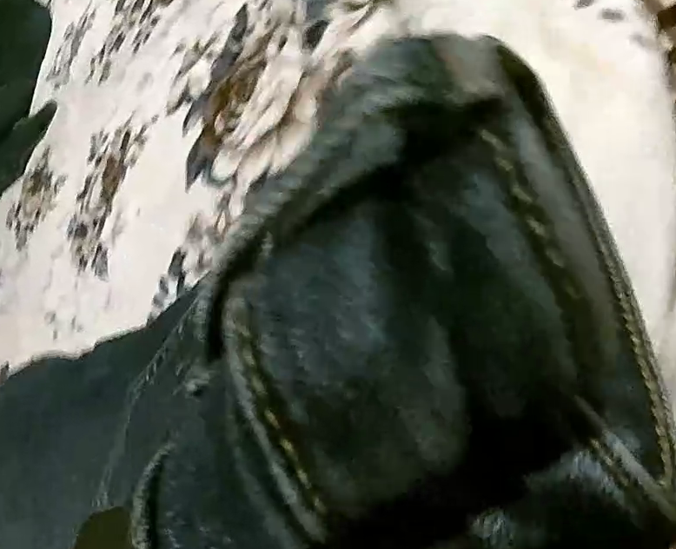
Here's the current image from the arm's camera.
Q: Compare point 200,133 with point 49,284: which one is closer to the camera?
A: point 200,133
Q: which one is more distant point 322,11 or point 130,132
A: point 130,132
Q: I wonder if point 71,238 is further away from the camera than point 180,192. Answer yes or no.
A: Yes
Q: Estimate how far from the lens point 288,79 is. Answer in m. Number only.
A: 0.522
